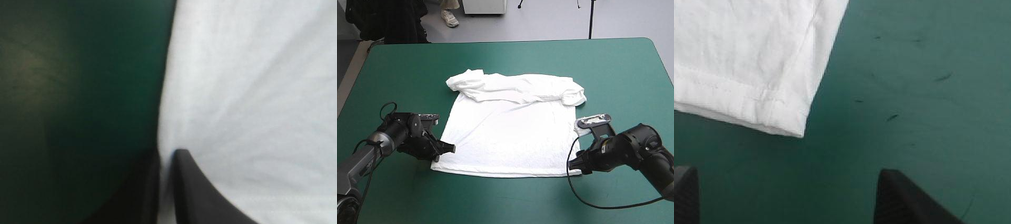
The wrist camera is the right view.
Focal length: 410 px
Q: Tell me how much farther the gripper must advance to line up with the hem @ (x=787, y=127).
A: about 3.0 inches
